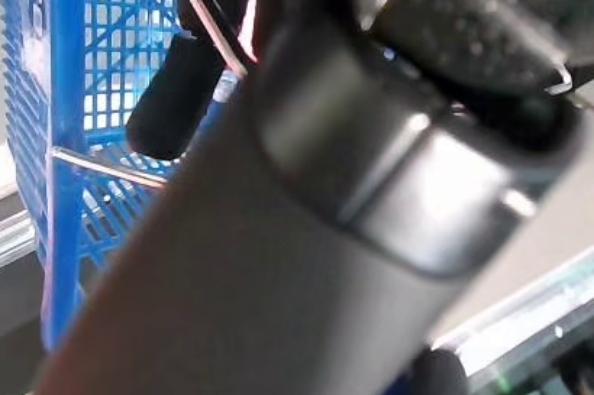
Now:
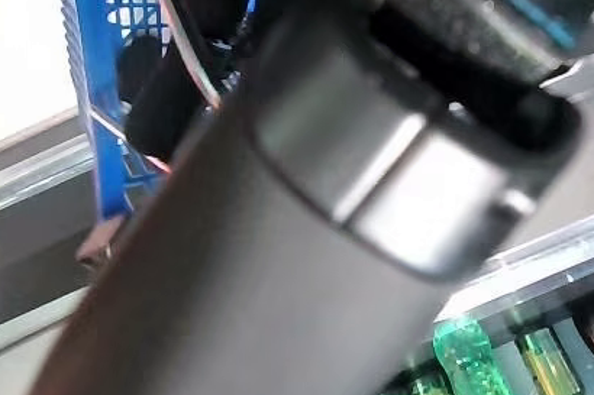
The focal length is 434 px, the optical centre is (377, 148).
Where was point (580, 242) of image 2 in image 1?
[564, 289]
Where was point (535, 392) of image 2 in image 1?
out of view
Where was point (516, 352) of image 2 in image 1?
out of view
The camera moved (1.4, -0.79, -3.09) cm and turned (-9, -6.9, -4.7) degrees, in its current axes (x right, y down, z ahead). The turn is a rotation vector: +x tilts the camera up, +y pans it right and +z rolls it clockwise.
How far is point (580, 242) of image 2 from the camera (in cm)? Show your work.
In image 1: (564, 289)
Lens distortion: small
Without the rotation = (564, 289) rotated by (9, 6.9, 4.7) degrees = (610, 240)
Shift in x = 610 − 580 = 30 px
Pixels from centre = 610 − 377 = 233 px
Depth = (focal length × move right − pixels from centre × move ahead) ÷ shift = (434 × 1.4 − 233 × (-3.09)) ÷ 30 = (607.6 − (-719.97)) ÷ 30 = 1327.57 ÷ 30 = 44.3 cm
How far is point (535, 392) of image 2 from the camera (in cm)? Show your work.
In image 1: out of view, so can't triangulate
Estimated depth ≈ 61.0 cm
